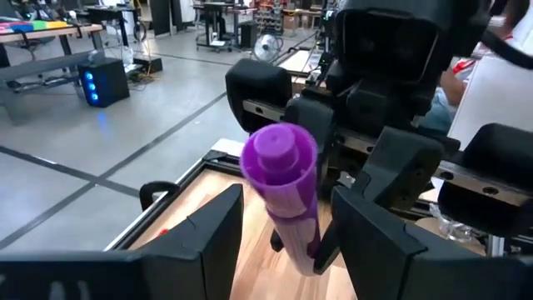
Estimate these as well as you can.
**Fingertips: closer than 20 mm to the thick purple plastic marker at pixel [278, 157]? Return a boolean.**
false

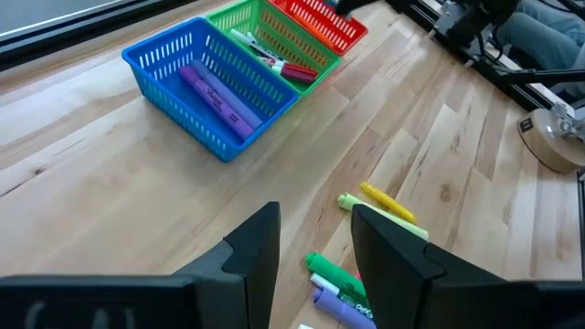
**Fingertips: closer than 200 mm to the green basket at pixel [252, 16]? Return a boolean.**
false

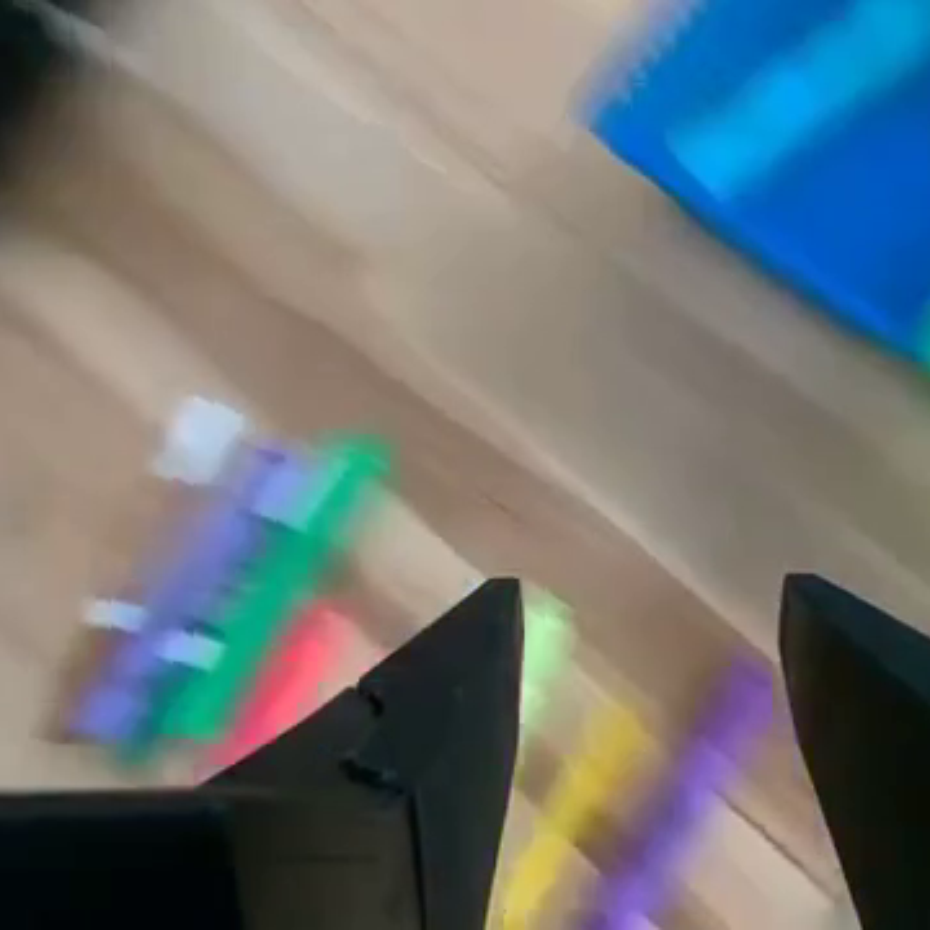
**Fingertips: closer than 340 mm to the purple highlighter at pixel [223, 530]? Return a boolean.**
true

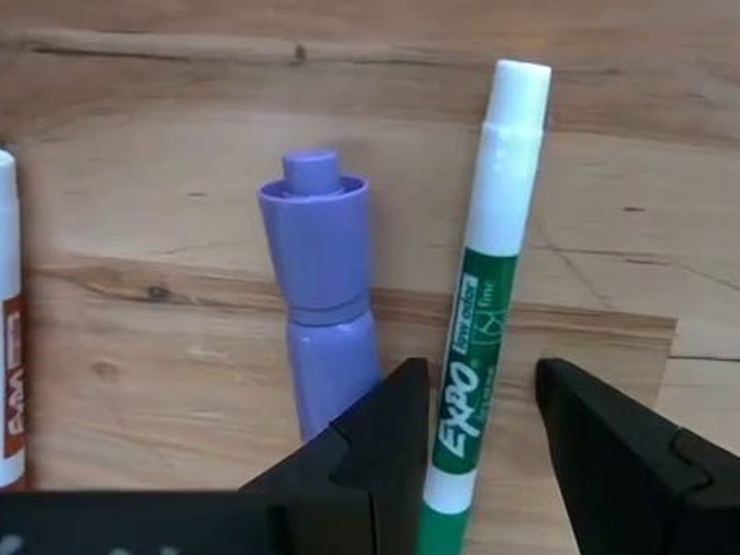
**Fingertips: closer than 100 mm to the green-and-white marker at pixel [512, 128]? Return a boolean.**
true

